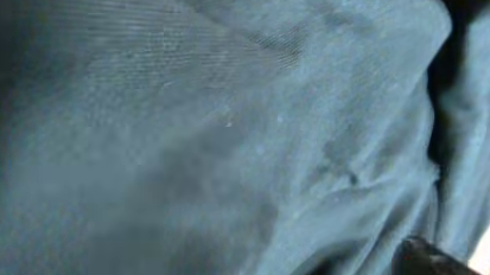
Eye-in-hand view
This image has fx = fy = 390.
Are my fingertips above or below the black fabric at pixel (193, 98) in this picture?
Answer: below
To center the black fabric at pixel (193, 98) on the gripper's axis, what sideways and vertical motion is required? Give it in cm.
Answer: 1 cm left and 3 cm up
